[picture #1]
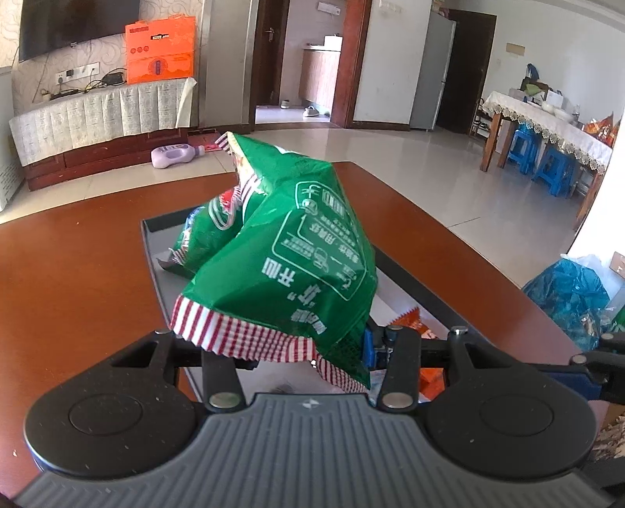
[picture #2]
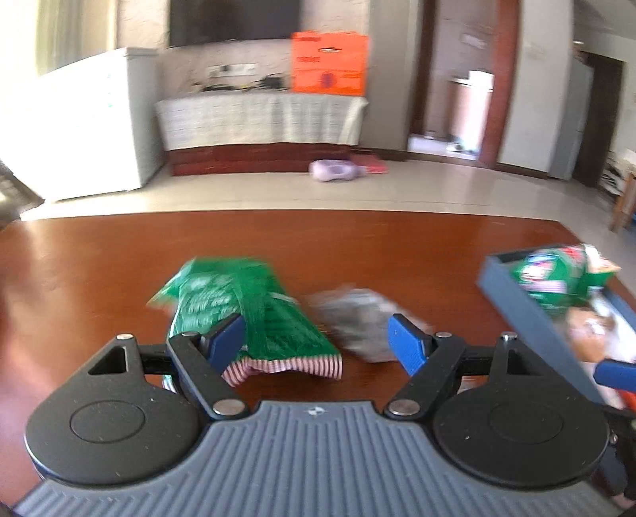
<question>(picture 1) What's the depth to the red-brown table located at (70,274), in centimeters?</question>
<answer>Approx. 20.6 centimeters.</answer>
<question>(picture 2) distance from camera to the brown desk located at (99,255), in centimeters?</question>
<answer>Approx. 31.2 centimeters.</answer>
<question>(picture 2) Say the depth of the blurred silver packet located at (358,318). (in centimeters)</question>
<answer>Approx. 22.2 centimeters.</answer>
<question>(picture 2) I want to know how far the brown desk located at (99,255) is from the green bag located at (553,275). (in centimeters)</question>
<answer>Approx. 51.2 centimeters.</answer>
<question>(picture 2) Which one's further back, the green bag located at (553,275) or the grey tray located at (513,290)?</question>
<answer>The grey tray.</answer>
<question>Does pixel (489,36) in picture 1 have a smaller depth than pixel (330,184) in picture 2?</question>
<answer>No.</answer>
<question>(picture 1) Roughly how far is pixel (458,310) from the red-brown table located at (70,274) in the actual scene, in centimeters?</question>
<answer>Approx. 37.2 centimeters.</answer>
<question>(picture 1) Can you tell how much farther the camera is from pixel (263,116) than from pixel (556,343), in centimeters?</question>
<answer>Approx. 252.3 centimeters.</answer>
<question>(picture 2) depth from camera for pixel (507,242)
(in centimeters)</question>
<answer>Approx. 39.1 centimeters.</answer>
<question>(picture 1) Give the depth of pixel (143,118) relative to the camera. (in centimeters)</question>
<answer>Approx. 131.6 centimeters.</answer>
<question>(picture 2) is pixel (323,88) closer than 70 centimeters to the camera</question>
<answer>No.</answer>
